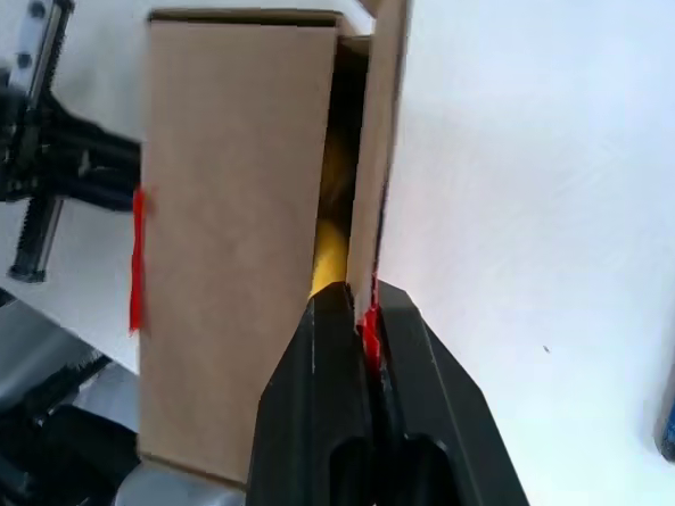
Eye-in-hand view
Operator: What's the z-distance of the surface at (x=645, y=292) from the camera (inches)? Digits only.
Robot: 8.0
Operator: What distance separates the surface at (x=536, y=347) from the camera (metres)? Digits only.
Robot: 0.214
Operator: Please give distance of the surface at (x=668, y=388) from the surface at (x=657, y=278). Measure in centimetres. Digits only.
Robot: 5.1
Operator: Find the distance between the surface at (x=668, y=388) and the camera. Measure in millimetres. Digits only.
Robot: 204
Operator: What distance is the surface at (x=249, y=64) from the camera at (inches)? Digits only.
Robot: 4.6
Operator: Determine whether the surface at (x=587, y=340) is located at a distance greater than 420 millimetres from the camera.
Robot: No
